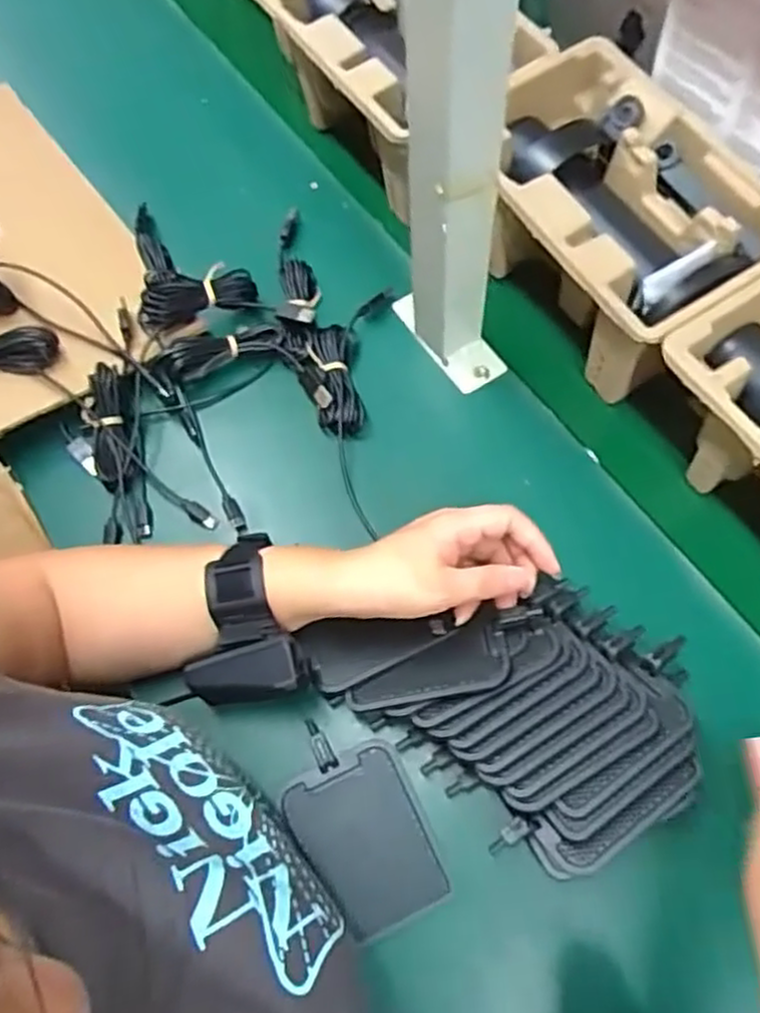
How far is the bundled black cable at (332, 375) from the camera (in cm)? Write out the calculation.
Edge pixels: (319, 327), (341, 438)
True span ≈ 8.5 cm
Span in pixels = √((341 - 319)² + (438 - 327)²) = 113 px
Focal length ≈ 750 px
Depth = focal length · true span / span in pixels = 750 · 8.5 / 113 = 56.4 cm
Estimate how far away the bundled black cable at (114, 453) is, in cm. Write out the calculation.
Edge pixels: (104, 363), (130, 540)
True span ≈ 13.1 cm
Span in pixels = √((130 - 104)² + (540 - 363)²) = 179 px
Depth = focal length · true span / span in pixels = 750 · 13.1 / 179 = 54.9 cm
